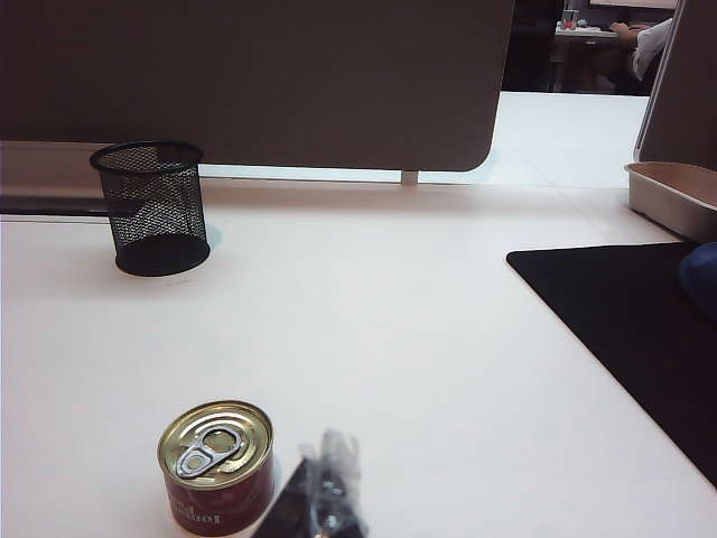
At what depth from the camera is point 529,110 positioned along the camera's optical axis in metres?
1.172

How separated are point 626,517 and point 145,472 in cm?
25.3

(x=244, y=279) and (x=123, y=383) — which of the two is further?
(x=244, y=279)

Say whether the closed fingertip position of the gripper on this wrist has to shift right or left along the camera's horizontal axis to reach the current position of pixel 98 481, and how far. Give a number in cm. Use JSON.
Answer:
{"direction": "left", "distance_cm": 13.1}

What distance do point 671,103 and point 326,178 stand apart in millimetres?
450

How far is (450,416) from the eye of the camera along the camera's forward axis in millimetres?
319

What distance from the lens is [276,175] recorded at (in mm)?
705

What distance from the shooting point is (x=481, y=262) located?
503 mm

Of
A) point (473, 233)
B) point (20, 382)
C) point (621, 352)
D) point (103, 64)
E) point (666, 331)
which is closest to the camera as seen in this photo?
point (20, 382)

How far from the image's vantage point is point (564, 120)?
1.089 meters

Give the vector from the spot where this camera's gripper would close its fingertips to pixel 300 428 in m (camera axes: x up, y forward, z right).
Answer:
(-0.059, 0.209, -0.029)

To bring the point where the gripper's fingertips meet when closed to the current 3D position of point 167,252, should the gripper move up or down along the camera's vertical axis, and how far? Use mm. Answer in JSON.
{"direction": "up", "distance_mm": 50}

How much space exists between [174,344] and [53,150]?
0.389 metres

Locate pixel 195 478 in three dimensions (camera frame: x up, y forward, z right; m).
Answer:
(-0.095, 0.232, -0.077)

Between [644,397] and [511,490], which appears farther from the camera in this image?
[644,397]

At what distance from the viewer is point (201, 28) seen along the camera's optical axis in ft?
1.916

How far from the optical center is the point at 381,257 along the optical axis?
504 millimetres

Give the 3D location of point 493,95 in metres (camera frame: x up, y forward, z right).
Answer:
(0.212, 0.633, 0.159)

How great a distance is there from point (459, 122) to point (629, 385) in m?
0.403

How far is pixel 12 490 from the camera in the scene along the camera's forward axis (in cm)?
26.0

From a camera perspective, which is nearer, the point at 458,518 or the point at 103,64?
the point at 458,518

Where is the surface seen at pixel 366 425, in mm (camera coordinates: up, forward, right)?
(-96, 310, 1)

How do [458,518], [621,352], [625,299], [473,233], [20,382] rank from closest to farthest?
[458,518] → [20,382] → [621,352] → [625,299] → [473,233]

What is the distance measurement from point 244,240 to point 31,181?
12.25 inches

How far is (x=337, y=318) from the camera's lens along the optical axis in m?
0.408

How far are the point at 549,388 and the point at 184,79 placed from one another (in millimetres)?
529

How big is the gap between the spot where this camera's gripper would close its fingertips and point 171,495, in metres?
0.179
